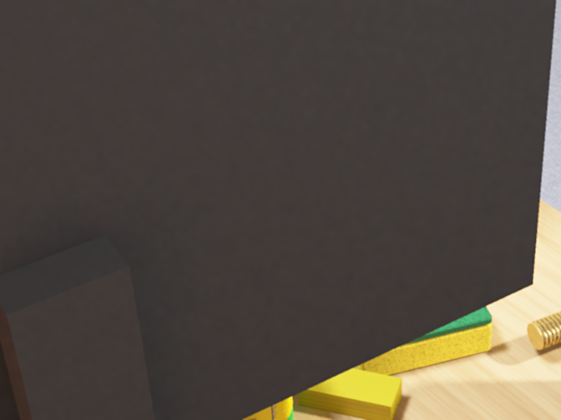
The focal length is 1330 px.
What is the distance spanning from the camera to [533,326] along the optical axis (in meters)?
0.886

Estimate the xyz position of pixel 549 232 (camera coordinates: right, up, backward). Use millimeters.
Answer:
(204, -17, -1004)

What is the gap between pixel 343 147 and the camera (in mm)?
630

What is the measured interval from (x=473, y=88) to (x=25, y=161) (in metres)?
0.232

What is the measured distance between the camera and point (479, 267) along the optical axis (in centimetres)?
73.2

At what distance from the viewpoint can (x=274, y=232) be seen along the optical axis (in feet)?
2.085

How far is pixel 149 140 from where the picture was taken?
0.568 metres

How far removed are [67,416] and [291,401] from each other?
11.11 inches

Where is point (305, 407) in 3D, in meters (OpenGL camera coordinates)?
(0.017, -0.130, -0.875)

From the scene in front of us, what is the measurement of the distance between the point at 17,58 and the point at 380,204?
0.718 ft

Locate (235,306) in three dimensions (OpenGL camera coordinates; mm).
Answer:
(-22, -47, -648)

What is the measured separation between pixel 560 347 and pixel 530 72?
0.966ft

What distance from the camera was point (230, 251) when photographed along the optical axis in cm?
62.7

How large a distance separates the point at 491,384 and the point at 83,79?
44.3 centimetres

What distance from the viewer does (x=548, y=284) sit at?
0.957m

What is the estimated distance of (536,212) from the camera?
2.401ft

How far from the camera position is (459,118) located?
660 mm
